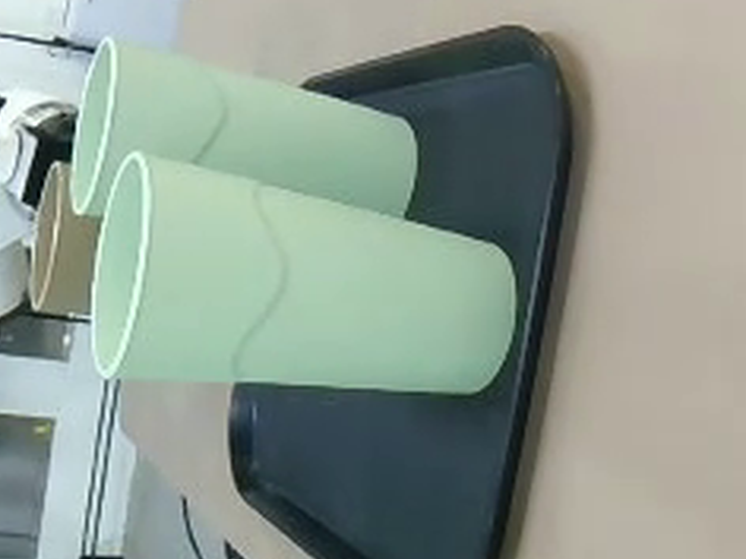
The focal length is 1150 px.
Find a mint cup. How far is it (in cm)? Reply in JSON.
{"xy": [165, 105], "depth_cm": 49.0}
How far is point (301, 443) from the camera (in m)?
0.654
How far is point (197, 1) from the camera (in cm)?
100.5
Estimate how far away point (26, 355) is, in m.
4.294
